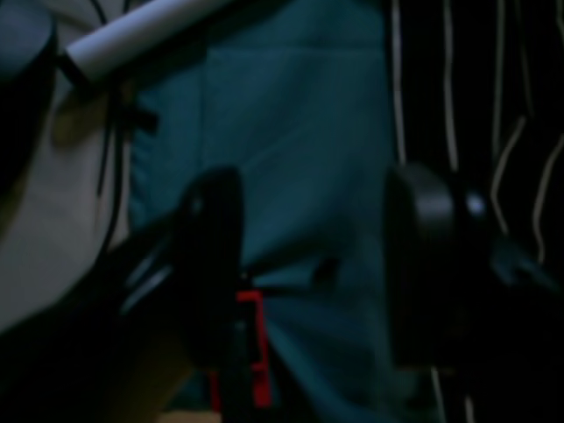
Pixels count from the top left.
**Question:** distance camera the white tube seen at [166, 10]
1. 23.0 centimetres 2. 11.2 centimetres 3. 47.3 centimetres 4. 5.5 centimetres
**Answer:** 1. 23.0 centimetres

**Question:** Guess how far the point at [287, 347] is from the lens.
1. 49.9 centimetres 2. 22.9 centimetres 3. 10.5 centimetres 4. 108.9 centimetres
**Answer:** 2. 22.9 centimetres

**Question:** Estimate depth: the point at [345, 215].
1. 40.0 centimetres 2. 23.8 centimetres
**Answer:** 2. 23.8 centimetres

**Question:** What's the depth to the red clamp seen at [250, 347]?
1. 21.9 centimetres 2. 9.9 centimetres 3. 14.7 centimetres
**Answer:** 1. 21.9 centimetres

